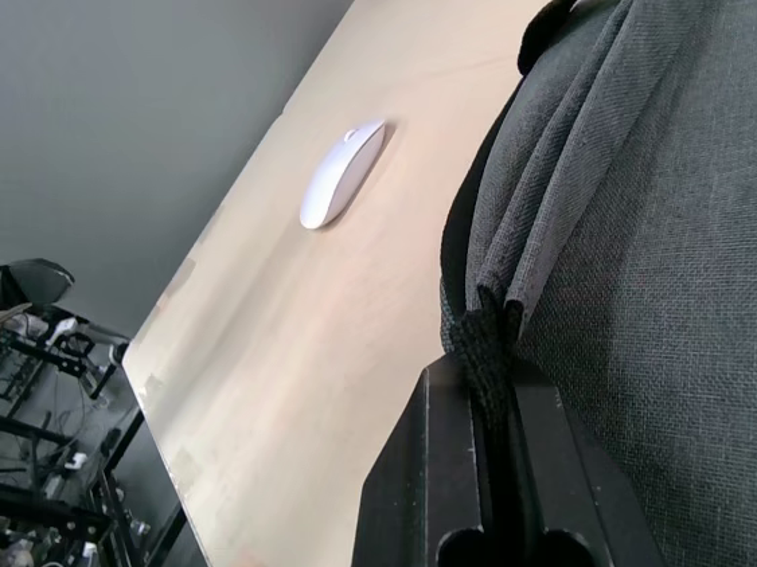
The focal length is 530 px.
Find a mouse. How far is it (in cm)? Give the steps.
Position in the image: (339, 175)
Endpoints: (305, 227), (376, 120)
Apparent size = √((376 − 305)² + (227 − 120)²) = 128 px
Real size ≈ 10.4 cm
Depth = focal length × real size ÷ apparent size = 530 × 10.4 ÷ 128 = 43.1 cm
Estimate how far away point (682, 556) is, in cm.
7.8
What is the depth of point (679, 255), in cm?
10.8
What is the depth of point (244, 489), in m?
0.311
